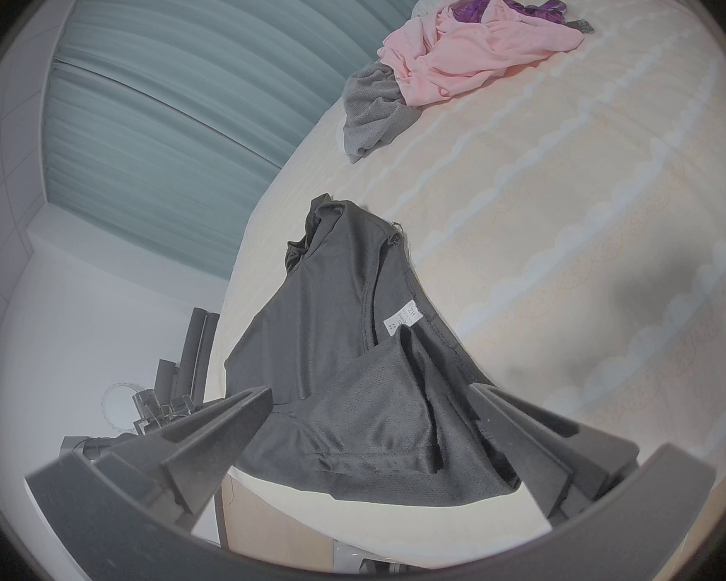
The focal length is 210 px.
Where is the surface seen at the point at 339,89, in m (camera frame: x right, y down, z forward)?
(-0.150, -1.242, 1.015)

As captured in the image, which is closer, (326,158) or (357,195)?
(357,195)

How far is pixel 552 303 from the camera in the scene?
103 millimetres

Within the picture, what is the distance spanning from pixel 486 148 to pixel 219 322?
1133 millimetres

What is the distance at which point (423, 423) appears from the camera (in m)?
0.129

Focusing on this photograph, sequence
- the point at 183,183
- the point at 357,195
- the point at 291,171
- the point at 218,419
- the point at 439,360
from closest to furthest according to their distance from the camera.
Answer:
the point at 218,419, the point at 439,360, the point at 357,195, the point at 291,171, the point at 183,183

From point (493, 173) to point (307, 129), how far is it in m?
1.516

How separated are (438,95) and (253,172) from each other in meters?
1.651

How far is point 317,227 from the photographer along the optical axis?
1.100 ft

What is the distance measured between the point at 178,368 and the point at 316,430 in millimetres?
2407

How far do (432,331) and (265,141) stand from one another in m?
1.685

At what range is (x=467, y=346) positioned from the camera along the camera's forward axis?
0.136m

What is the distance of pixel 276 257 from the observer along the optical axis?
503 millimetres

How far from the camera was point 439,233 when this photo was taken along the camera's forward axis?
182 mm

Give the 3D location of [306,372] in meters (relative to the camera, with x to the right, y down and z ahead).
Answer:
(-0.068, 0.099, 0.247)

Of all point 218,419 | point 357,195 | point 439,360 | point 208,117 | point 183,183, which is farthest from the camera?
point 183,183

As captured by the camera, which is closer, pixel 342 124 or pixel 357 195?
pixel 357 195

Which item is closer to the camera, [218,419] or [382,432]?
[218,419]

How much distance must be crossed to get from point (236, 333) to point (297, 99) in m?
1.400

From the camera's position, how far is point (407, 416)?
0.457ft

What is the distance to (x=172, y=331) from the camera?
1.812 meters

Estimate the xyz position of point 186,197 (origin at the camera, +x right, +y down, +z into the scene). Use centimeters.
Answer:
(-156.9, -80.6, 147.1)

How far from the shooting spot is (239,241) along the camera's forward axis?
6.561 feet
